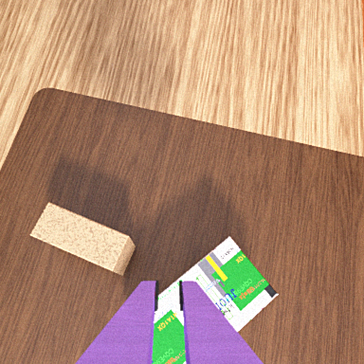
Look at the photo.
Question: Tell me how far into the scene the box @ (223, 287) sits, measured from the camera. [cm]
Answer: ~22.2 centimetres

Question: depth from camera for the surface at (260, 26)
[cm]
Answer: ~38.5 centimetres

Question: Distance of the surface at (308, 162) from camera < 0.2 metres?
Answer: no

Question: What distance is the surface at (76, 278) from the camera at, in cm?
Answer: ~28.4 centimetres

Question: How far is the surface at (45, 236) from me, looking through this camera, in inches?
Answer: ~9.4 inches

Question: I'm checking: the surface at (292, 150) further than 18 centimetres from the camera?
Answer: yes

